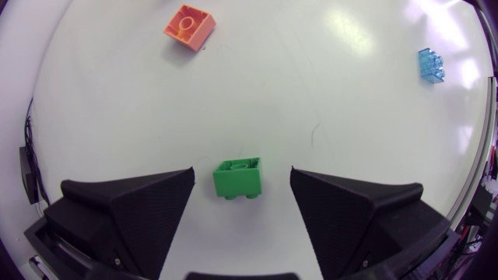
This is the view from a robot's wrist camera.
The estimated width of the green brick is 3 centimetres.
